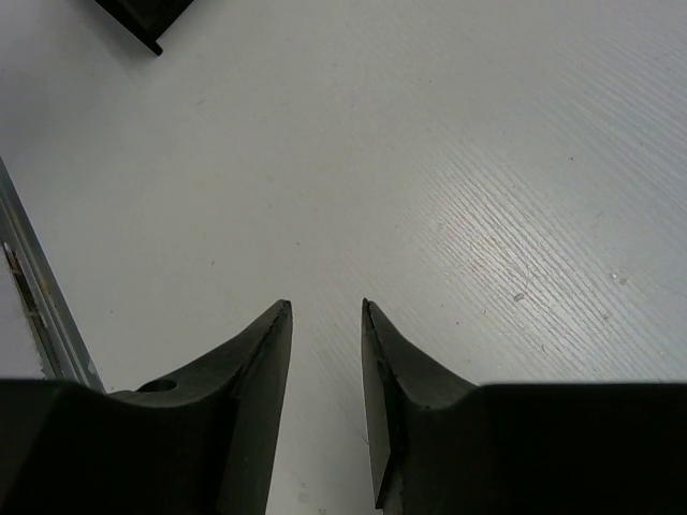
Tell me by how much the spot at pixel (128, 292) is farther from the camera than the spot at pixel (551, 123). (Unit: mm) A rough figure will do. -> 80 mm
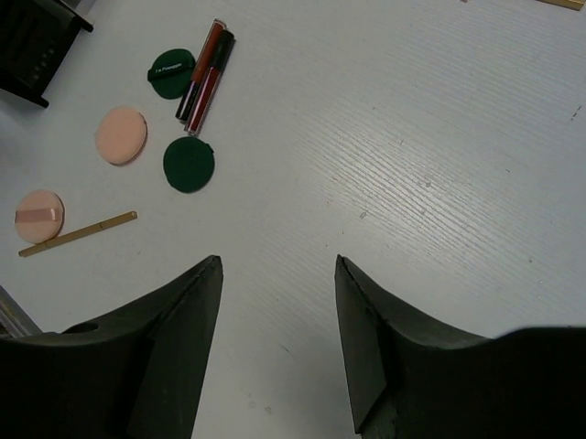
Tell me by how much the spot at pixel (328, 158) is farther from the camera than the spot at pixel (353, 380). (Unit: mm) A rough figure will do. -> 204 mm
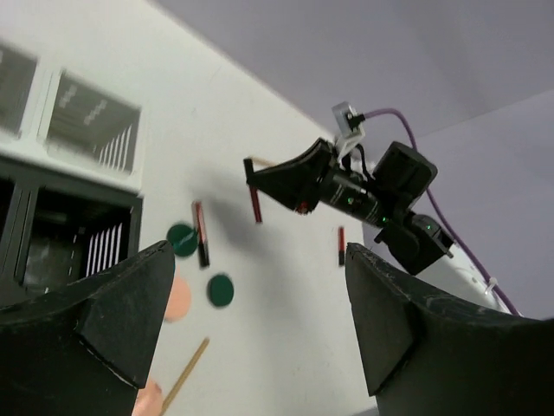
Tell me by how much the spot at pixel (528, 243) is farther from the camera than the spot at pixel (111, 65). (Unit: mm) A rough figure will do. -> 280 mm
